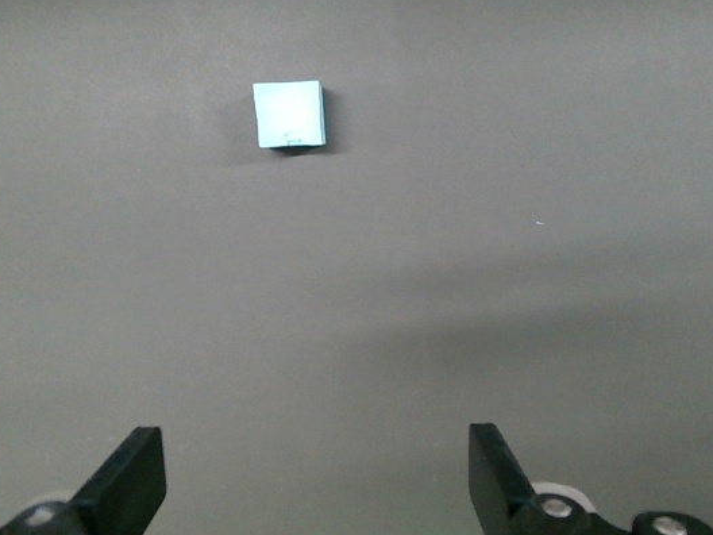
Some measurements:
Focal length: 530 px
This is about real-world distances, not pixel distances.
Straight-line distance, point x=87, y=29 to point x=351, y=60: twenty-seven centimetres.
As for point x=195, y=395 and point x=87, y=29, the farther away is point x=195, y=395.
Point x=702, y=26 lies at roughly fifty-three centimetres from the camera.
The camera is separated from point x=259, y=412 by sixty-one centimetres.
The distance separating point x=80, y=311 and point x=702, y=26 is roughly seventy-three centimetres.
Point x=153, y=288 lies at roughly fifty-seven centimetres from the camera.
The distance from the camera to point x=80, y=311 is fifty-eight centimetres.
